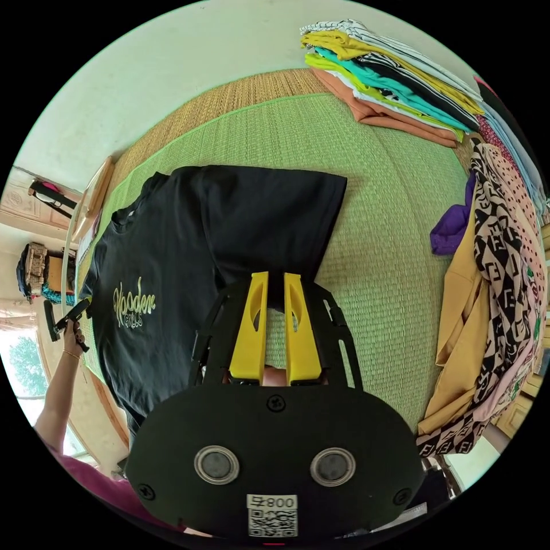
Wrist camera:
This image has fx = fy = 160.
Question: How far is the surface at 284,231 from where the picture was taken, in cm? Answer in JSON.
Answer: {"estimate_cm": 22.4}

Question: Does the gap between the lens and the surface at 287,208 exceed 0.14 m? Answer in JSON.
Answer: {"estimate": true}

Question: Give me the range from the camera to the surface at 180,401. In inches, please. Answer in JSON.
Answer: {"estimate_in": 1.6}

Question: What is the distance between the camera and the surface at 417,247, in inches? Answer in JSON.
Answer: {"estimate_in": 7.2}

